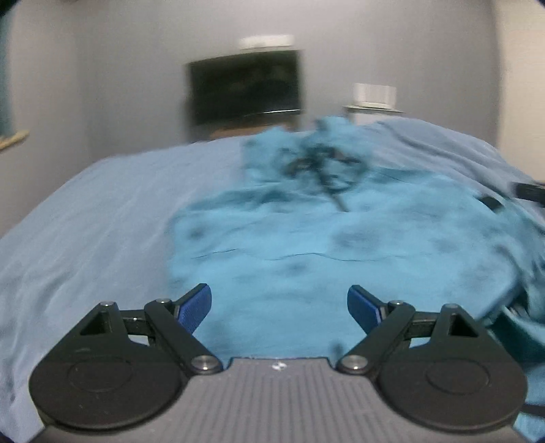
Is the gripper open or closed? The gripper is open, with its two dark fingers apart.
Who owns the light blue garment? The photo can't tell us who owns it.
Depth estimate for the spot @ (243, 89), please. Report lengths in millimetres. No need to be exact. Tell me briefly. 1496 millimeters, roughly.
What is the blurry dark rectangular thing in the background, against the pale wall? Possibly a screen, but it's too blurry to be sure
